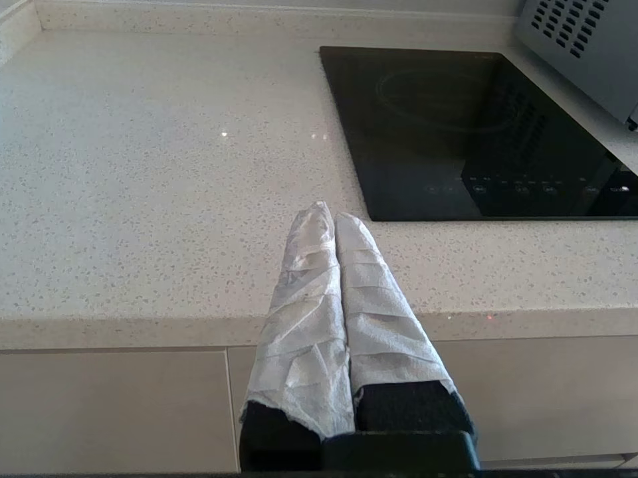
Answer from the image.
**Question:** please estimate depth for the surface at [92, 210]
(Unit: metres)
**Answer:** Around 0.372 metres.

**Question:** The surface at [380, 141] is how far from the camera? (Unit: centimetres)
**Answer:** Around 49.6 centimetres.

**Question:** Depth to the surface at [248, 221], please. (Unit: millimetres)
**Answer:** Around 378 millimetres.

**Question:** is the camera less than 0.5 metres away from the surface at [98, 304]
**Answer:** Yes.

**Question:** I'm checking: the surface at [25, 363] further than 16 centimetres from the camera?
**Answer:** Yes.

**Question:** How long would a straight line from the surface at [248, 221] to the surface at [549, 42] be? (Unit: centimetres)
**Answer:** Around 60.2 centimetres.

